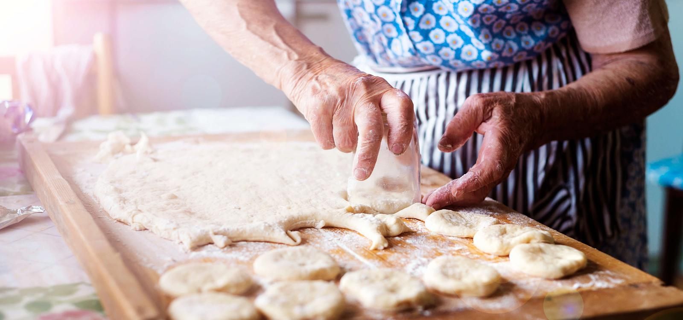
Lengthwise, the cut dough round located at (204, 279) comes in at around 73 millimetres.
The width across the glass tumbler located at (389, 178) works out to 83 millimetres.
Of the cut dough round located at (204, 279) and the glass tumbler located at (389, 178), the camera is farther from the glass tumbler.
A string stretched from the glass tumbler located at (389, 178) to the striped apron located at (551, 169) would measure 256 millimetres.
